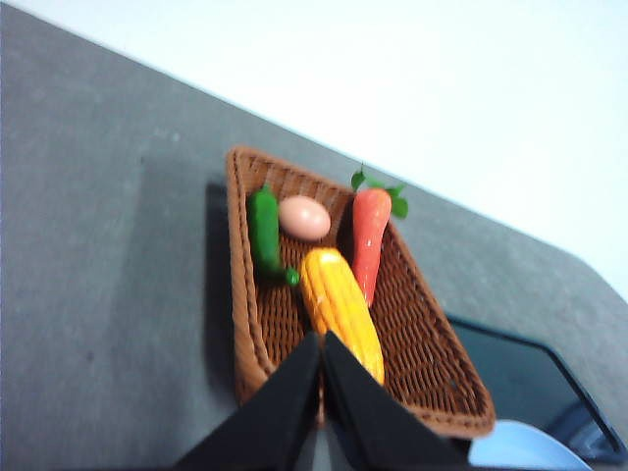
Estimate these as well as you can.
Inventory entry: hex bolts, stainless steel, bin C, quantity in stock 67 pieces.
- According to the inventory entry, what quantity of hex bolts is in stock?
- The inventory entry lists 67 pieces in stock.
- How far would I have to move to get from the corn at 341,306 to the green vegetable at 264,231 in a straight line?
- 10 cm.
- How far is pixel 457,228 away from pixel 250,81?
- 44 cm.
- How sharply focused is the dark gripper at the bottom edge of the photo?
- The gripper appears blurred and out of focus.
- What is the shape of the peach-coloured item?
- It has a rounded, oval shape.
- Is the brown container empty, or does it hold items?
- It holds items
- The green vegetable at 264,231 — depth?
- 39 cm.
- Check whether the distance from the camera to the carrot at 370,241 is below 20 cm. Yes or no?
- No.
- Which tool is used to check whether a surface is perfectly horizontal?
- A spirit level
